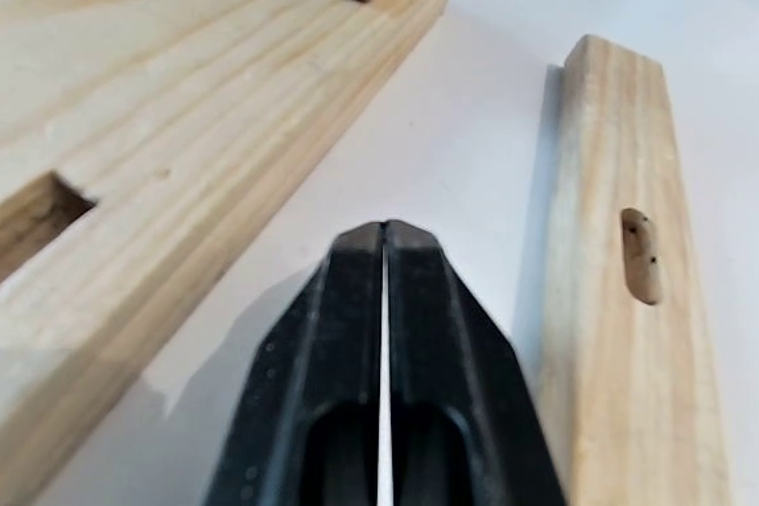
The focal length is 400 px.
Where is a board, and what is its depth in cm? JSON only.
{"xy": [628, 399], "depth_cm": 9.1}
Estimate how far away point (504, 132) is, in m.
0.163
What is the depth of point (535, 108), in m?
0.176
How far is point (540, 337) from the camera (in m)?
0.114
